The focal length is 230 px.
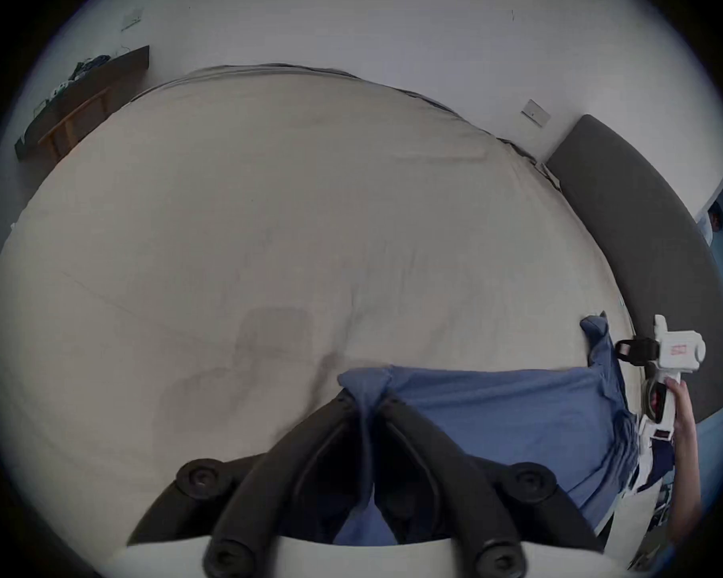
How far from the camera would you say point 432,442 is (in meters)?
0.062

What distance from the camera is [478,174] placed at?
0.418 m

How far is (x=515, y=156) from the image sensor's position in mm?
760

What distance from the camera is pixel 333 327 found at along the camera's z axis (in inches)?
6.60

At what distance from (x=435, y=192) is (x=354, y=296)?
8.94 inches

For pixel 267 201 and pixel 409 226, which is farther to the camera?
pixel 409 226

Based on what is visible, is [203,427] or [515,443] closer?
[203,427]

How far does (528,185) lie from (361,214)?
683 millimetres

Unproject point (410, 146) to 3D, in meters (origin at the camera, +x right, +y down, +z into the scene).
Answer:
(0.094, -0.277, 0.379)

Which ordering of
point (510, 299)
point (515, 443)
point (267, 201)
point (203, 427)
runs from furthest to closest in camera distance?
1. point (510, 299)
2. point (267, 201)
3. point (515, 443)
4. point (203, 427)

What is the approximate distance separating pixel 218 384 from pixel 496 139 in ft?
4.186

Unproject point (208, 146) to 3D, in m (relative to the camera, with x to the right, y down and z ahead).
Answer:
(-0.224, -0.208, 0.239)

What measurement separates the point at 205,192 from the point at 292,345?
7.75 inches

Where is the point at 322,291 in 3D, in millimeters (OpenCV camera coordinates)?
(-31, 2, 179)

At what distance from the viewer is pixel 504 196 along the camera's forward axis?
404 mm

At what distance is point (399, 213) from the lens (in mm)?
256

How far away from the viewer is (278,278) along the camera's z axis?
0.174 meters

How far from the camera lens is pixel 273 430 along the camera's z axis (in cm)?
12.0

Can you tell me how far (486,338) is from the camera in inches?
7.94

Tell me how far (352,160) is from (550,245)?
43.9 centimetres

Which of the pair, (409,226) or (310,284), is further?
(409,226)

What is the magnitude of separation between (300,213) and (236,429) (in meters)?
0.195

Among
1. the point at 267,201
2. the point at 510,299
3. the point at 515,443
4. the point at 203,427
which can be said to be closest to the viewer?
the point at 203,427
